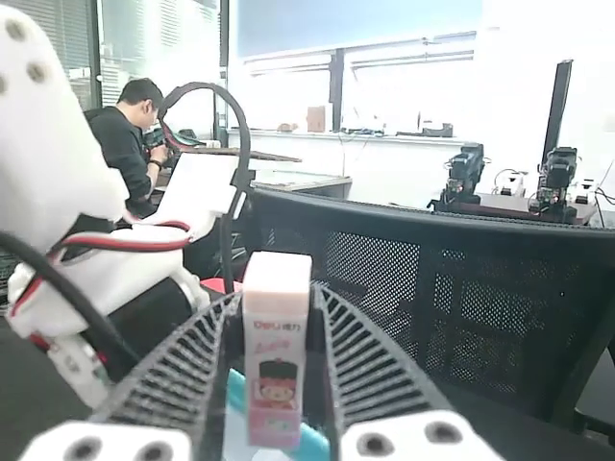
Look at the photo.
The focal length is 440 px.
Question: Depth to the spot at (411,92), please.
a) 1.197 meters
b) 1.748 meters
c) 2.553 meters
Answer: c

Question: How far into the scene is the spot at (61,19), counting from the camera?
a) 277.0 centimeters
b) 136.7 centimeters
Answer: a

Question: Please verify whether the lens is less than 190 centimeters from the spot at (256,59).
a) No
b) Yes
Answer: a

